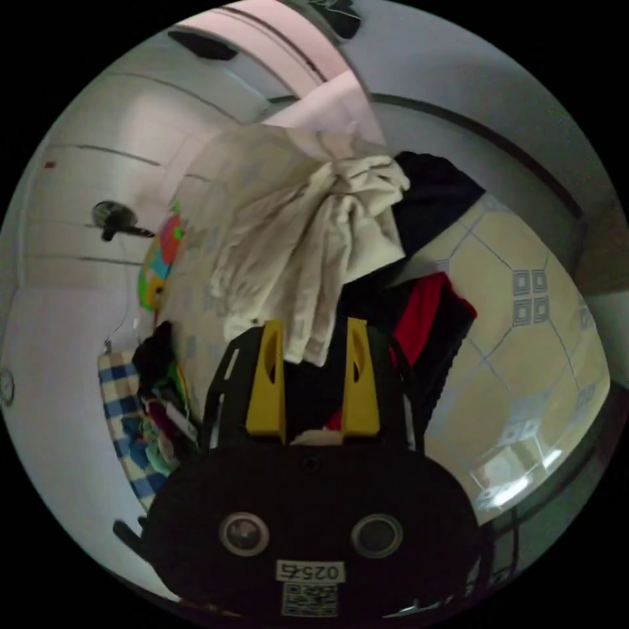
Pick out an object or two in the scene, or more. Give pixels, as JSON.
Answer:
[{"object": "beige towel", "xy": [308, 242]}, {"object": "patterned bedsheet", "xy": [537, 328]}]

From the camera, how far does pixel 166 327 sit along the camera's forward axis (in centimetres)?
47.0

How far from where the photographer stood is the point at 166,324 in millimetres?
474

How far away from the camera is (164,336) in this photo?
0.454 metres
